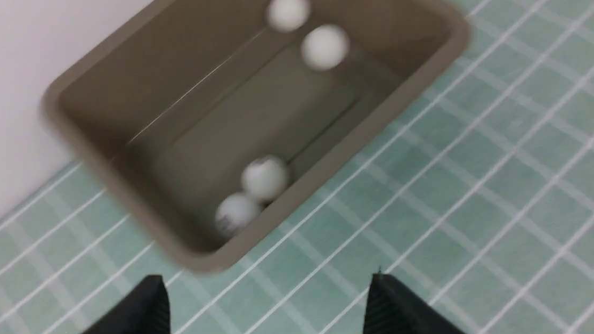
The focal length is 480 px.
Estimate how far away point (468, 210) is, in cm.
40.5
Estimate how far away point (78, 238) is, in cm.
45.0
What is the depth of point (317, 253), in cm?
41.0
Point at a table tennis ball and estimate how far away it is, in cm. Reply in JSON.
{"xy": [325, 46], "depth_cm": 45.3}
